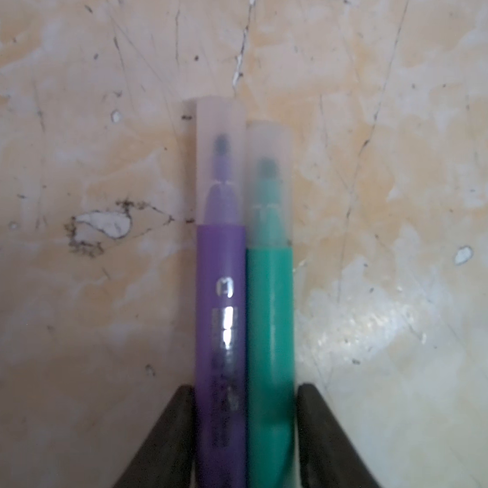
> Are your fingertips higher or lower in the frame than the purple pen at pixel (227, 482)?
The fingertips are higher in the frame.
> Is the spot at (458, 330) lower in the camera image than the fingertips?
No.
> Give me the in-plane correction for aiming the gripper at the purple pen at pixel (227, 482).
0.005 m left and 0.007 m down, then it's aligned.
